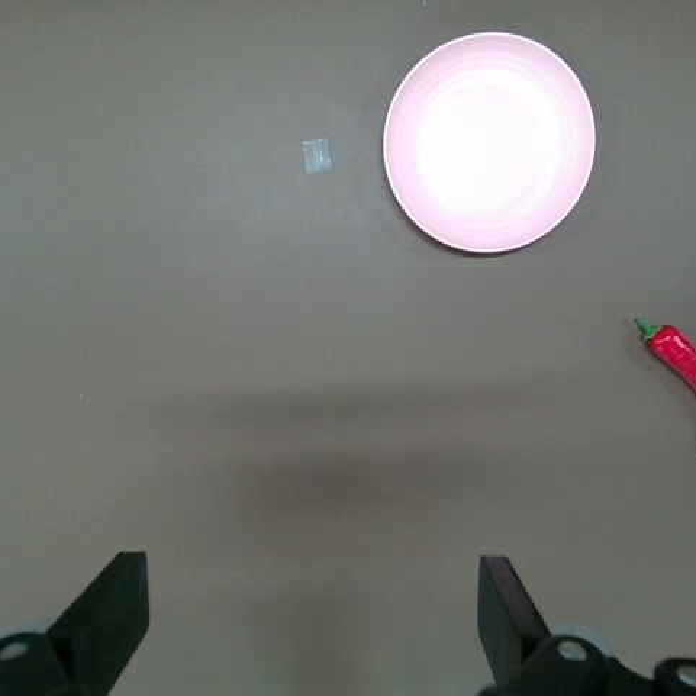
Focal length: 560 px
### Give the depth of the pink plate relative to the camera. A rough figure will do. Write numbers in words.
five hundred thirty-five millimetres

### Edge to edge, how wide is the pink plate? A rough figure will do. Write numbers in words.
one hundred ninety-nine millimetres

